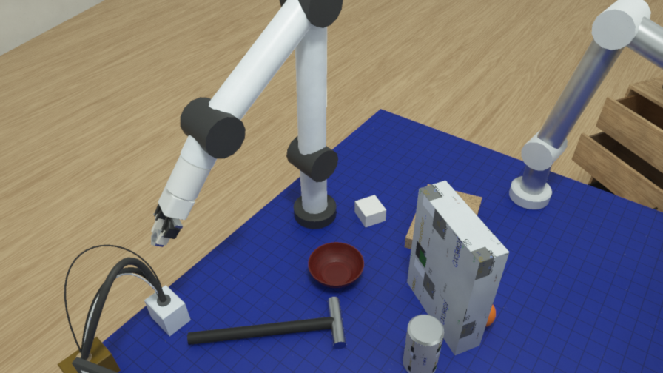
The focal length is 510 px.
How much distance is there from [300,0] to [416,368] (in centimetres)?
71.8

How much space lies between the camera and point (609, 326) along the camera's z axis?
1.064 metres

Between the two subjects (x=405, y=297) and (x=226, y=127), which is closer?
(x=226, y=127)

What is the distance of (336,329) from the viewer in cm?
104.0

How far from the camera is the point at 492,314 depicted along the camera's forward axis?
103.7cm

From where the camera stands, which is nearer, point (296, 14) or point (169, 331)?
point (296, 14)

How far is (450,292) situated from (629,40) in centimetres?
58.5

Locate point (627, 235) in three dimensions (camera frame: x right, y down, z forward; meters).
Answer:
(0.726, 0.121, 1.255)

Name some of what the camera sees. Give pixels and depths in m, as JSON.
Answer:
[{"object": "bowl", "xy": [336, 264], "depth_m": 1.197}, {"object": "box", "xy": [370, 211], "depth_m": 1.279}, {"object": "hammer", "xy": [279, 328], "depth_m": 1.048}]

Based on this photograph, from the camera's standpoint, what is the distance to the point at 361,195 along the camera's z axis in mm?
1381

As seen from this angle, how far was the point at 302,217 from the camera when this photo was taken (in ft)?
4.184

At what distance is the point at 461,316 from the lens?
37.24 inches

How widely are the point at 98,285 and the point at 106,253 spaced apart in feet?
0.560

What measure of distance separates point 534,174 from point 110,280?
0.994m

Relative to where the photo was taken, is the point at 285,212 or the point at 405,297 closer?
the point at 405,297

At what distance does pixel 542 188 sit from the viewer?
1312mm

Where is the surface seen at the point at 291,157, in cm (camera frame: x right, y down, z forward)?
(-9.3, -6.8, 119.4)

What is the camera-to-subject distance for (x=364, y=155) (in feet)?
4.961
